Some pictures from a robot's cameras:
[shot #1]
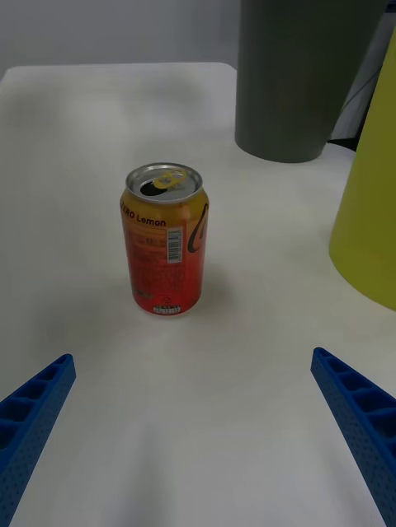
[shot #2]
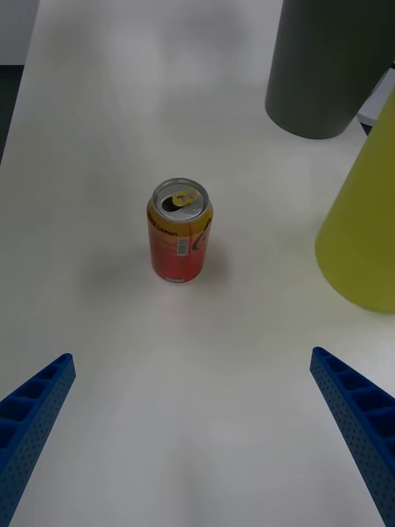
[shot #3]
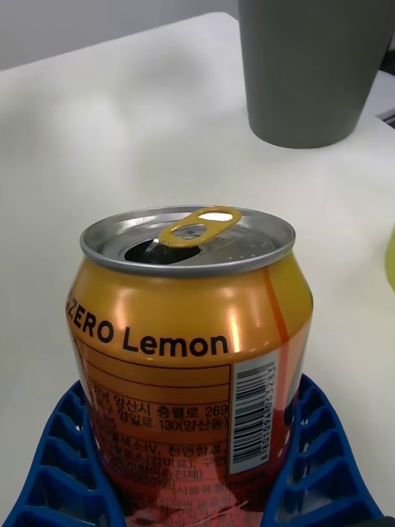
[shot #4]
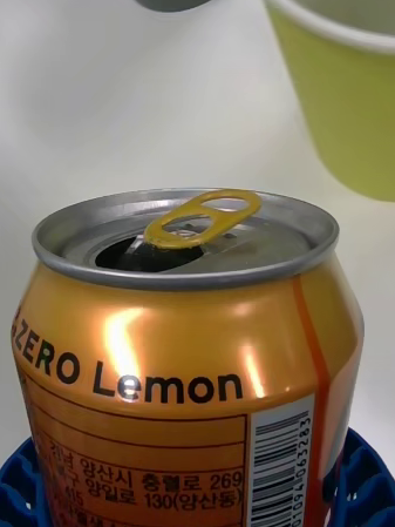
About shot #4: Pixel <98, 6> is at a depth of 557 millimetres.
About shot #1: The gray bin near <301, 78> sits 434 millimetres from the camera.
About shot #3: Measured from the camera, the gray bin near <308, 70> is 360 millimetres away.
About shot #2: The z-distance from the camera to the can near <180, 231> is 301 millimetres.
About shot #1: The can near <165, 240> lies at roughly 227 millimetres from the camera.
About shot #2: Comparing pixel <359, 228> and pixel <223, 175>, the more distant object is pixel <223, 175>.
